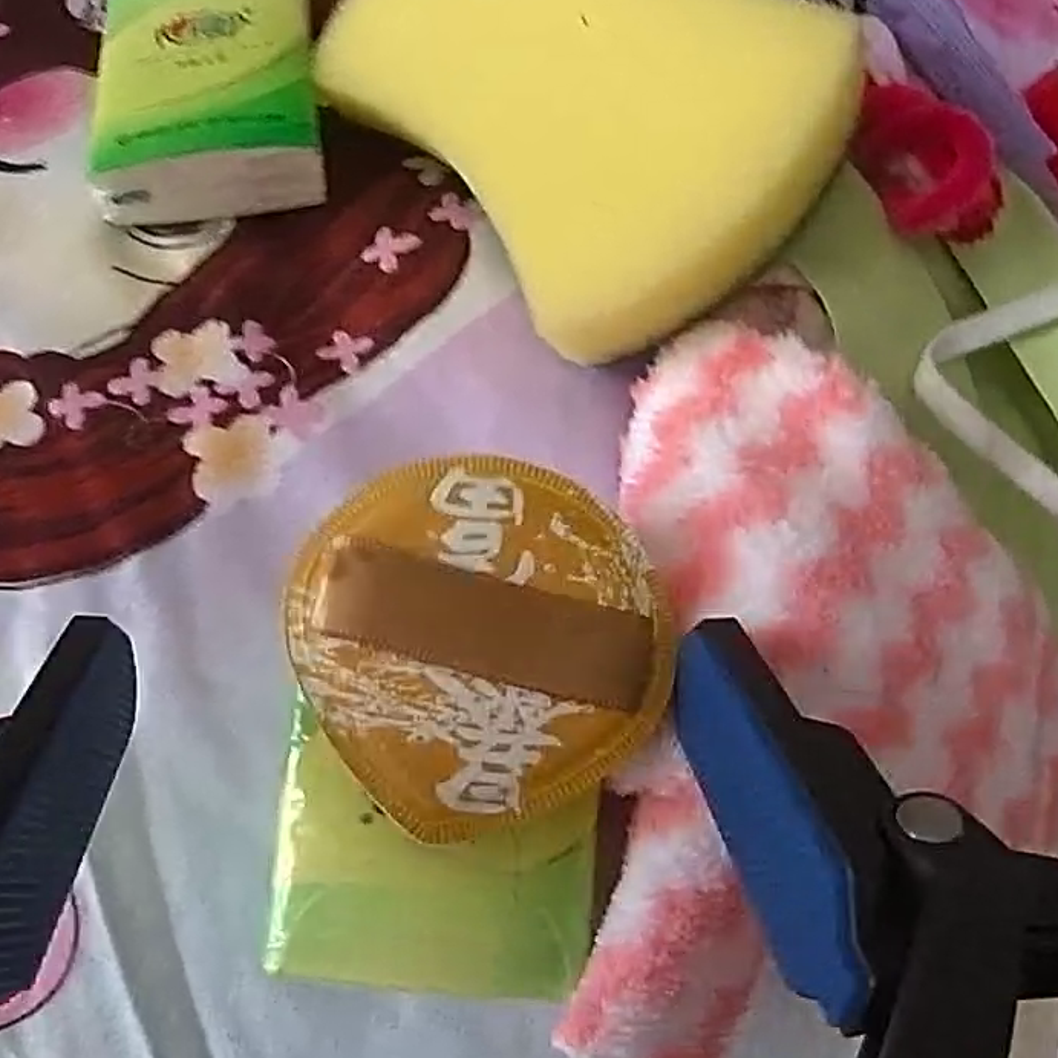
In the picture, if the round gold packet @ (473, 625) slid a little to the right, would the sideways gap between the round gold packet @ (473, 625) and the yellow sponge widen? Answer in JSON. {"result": "no"}
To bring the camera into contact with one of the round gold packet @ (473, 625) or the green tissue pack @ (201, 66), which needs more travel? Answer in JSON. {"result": "the green tissue pack"}
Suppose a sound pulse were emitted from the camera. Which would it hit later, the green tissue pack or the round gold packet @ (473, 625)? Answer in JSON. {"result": "the green tissue pack"}
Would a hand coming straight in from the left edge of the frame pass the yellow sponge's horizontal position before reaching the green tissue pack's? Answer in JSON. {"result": "no"}
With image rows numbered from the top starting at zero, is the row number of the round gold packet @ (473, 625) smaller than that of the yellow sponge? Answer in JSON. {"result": "no"}
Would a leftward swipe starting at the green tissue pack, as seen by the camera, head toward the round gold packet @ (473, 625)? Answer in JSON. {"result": "no"}
